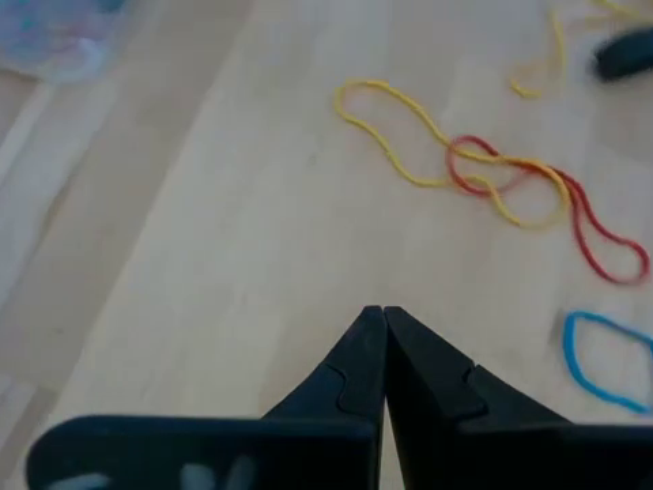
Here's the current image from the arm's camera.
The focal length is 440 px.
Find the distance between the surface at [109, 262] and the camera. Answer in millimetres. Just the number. 236
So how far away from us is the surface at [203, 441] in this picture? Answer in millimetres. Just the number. 35
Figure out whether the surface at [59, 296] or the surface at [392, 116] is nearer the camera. surface at [59, 296]
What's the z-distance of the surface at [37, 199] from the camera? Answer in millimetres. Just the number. 241
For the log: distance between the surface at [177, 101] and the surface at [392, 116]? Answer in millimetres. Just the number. 130
